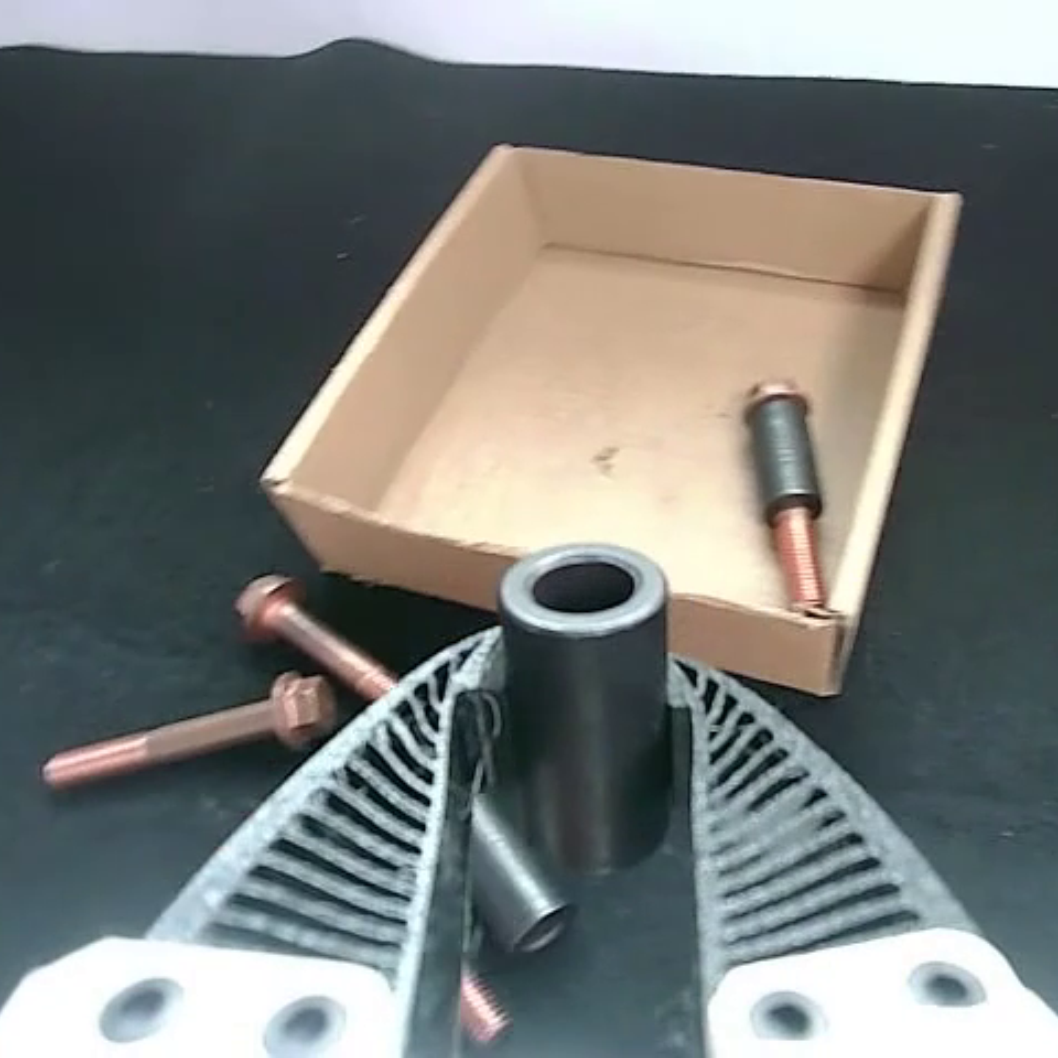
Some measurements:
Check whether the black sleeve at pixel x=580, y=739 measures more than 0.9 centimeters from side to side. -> yes
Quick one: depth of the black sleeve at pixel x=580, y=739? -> 11 centimeters
